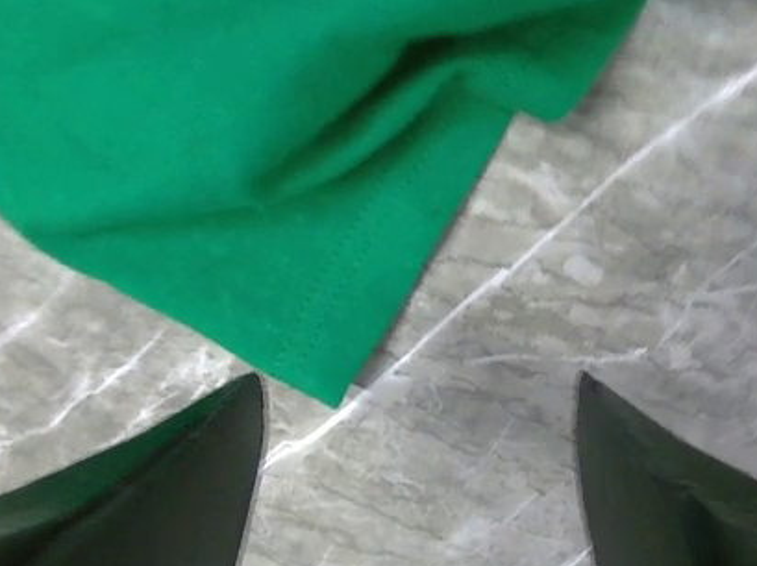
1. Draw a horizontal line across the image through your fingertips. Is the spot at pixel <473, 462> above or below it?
below
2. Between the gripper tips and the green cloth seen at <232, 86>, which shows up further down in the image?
the gripper tips
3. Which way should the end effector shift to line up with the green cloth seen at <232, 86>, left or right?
left
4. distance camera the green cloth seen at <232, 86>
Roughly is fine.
14 centimetres
